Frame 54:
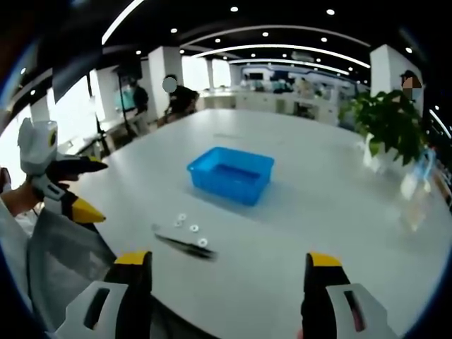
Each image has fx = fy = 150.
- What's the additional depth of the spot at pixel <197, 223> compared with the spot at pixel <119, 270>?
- 20.5cm
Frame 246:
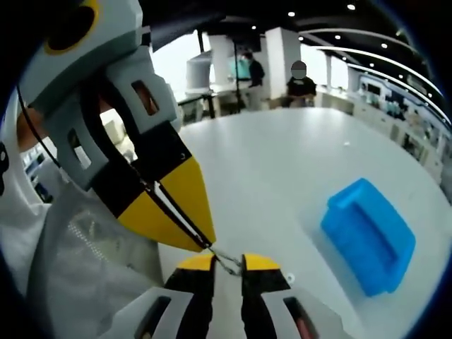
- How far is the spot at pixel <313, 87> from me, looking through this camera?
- 153.4cm
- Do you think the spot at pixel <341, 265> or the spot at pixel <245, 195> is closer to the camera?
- the spot at pixel <341, 265>
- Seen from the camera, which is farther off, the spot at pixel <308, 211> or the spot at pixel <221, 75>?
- the spot at pixel <221, 75>
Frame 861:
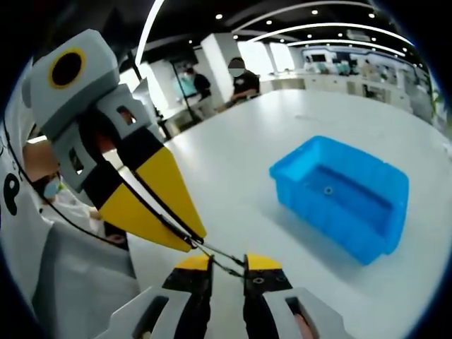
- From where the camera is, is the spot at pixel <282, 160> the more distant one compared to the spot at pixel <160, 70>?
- no
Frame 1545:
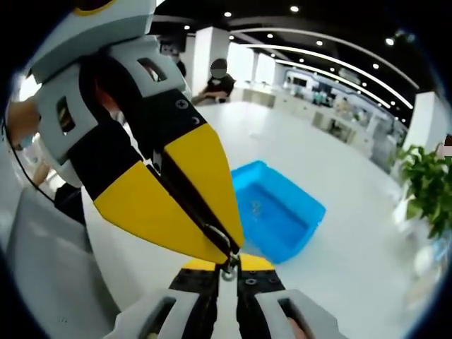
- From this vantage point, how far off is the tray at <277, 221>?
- 25.2cm
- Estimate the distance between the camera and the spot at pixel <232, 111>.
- 78.8cm
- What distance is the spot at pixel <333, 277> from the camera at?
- 16.7cm
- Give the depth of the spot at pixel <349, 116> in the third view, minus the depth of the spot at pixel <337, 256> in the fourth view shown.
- 14.0cm
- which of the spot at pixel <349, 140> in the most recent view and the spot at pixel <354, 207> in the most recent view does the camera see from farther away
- the spot at pixel <349, 140> in the most recent view
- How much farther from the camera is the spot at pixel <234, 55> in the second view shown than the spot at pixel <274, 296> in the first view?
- 114.6cm
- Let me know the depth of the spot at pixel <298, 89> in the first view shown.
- 379.2cm
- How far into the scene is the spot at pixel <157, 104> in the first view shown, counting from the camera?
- 321.1cm
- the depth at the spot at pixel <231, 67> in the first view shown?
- 435.0cm
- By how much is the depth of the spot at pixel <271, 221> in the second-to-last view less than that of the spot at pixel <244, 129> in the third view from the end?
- 32.0cm
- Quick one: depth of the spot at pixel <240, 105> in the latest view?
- 93.0cm
